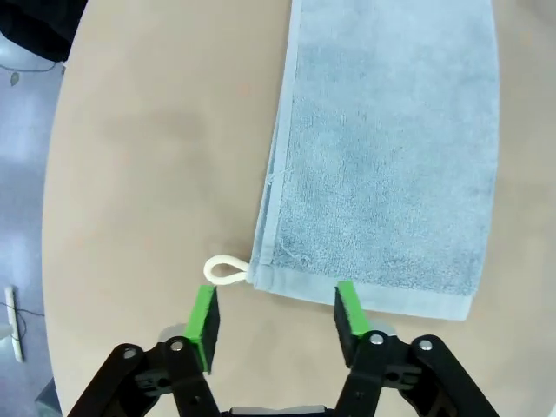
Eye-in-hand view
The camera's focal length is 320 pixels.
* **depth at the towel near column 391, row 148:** 20.4 cm
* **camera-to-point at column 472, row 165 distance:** 20.1 cm
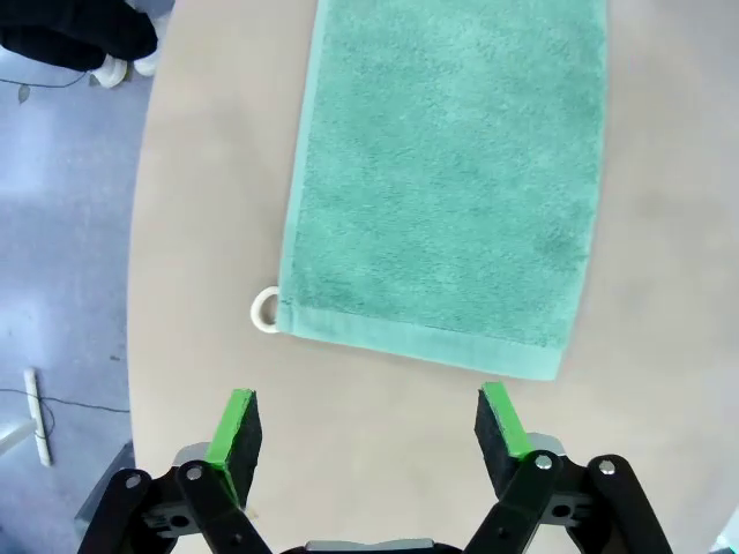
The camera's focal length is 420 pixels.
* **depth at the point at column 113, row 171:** 113.2 cm
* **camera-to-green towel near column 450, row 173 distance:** 22.9 cm
